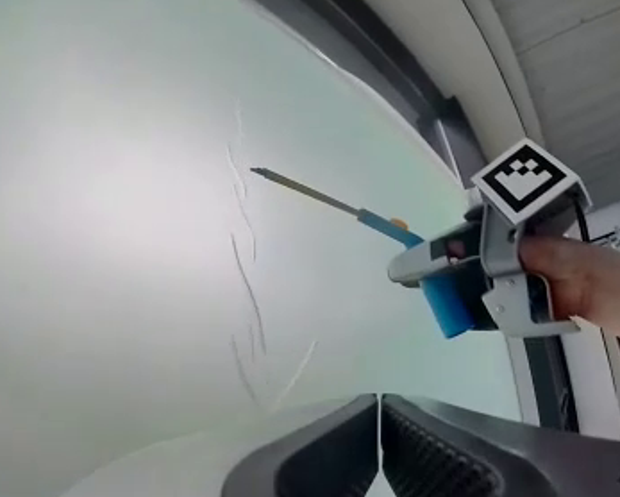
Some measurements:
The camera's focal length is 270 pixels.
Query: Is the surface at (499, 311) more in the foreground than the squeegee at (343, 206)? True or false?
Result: true
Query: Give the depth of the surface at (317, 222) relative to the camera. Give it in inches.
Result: The camera is 12.6 inches from the surface at (317, 222).
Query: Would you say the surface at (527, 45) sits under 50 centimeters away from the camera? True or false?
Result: false
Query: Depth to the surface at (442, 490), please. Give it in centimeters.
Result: That's 5.7 centimeters.
